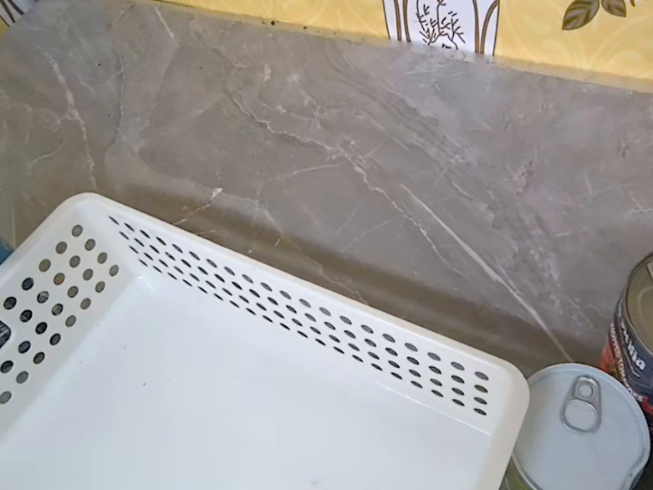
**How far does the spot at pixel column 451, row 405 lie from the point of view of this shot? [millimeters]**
348 millimeters

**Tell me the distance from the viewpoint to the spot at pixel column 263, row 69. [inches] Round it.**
24 inches

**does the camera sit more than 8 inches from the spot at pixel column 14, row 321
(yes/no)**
yes

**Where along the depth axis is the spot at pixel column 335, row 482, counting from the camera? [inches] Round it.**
14 inches

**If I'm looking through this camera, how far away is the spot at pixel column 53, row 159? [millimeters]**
588 millimeters

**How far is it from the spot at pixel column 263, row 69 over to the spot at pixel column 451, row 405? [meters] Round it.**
0.40 meters

